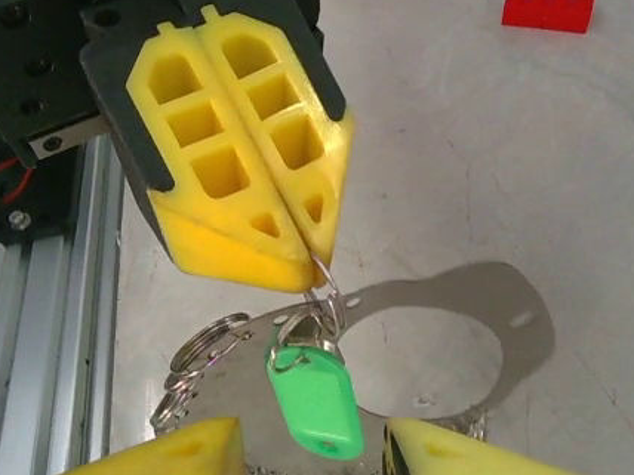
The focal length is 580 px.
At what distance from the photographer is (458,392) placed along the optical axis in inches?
11.70

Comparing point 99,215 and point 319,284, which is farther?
point 99,215

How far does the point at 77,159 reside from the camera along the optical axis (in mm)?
423

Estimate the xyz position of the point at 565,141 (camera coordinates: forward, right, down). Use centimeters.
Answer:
(38.6, 16.4, -6.4)

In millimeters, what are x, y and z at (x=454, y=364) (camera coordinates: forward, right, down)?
(306, 71, 66)

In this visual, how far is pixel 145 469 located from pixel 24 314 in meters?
0.327

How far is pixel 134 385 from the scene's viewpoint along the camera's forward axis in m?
0.320

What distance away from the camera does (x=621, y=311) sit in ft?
1.024

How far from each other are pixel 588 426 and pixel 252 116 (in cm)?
24.0

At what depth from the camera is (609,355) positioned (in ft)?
0.981

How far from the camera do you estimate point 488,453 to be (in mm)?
78

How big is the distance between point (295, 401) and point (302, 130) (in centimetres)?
6.3

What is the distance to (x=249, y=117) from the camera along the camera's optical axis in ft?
0.421

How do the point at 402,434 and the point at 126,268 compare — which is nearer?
the point at 402,434

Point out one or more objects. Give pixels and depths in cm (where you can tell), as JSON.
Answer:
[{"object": "green key", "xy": [320, 401], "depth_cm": 13.4}, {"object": "keyring", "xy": [197, 358]}]

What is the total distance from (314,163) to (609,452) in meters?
0.229

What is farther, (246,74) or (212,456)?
(246,74)

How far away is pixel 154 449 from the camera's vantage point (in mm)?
79
